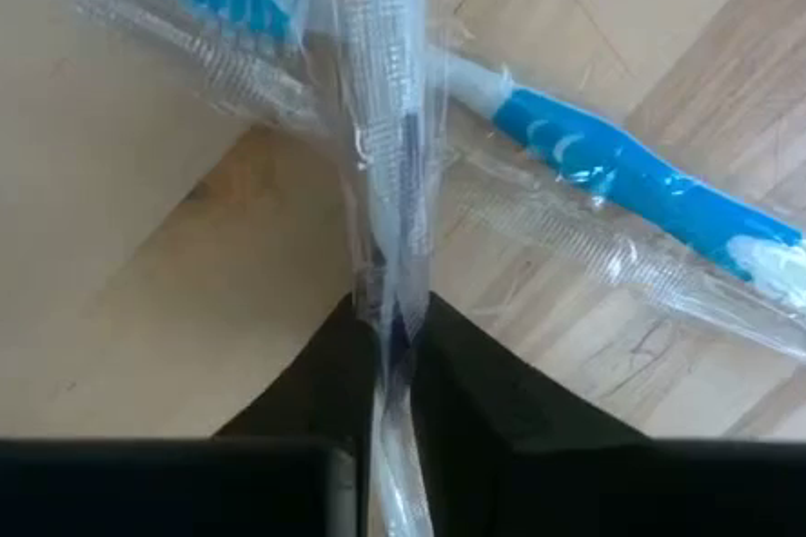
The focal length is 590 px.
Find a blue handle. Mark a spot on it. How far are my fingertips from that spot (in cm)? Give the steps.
Where the fingertips would meet: pixel (396, 318), depth ≈ 11.0 cm
Blue handle: pixel (598, 156), depth ≈ 10.0 cm
Ahead = object depth − fingertip depth = 10.0 − 11.0 = -1.0 cm
Right of the fingertips ≈ 3.4 cm
Down from the fingertips ≈ -2.9 cm
Total distance = √(ahead² + right² + down²) = √((-1.0)² + 3.4² + (-2.9)²) = 4.6 cm
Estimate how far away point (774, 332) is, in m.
0.12
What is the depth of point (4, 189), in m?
0.09
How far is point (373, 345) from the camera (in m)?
0.08
